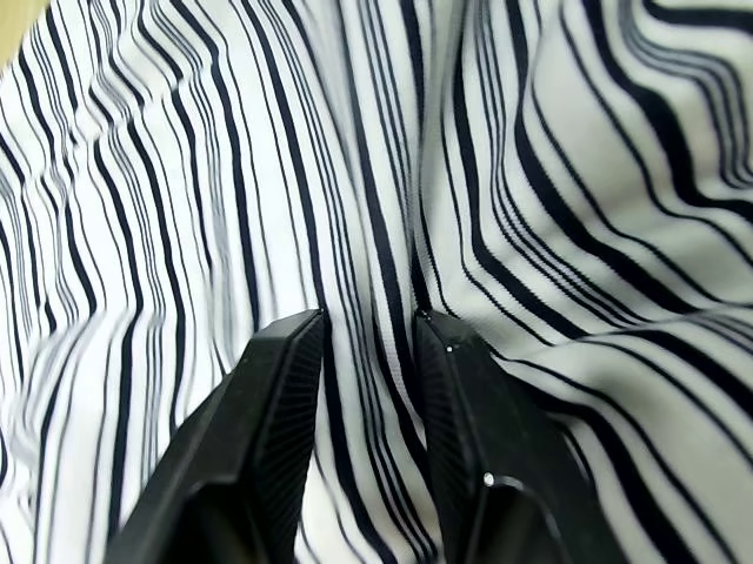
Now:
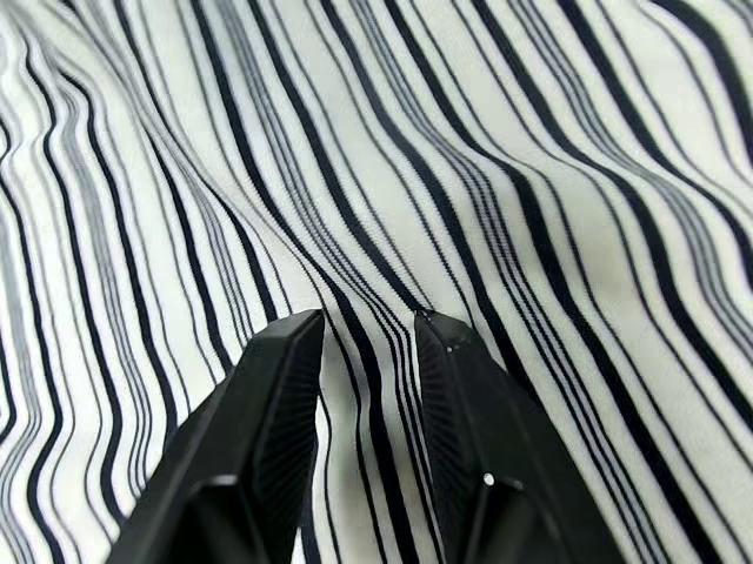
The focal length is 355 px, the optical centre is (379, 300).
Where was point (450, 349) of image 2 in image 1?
on the gripper
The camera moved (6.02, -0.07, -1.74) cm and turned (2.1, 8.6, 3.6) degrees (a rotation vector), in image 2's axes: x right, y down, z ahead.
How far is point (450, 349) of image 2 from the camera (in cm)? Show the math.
Match in image 1: it moves with the camera, so can't triangulate
Estimated depth ≈ 7.2 cm
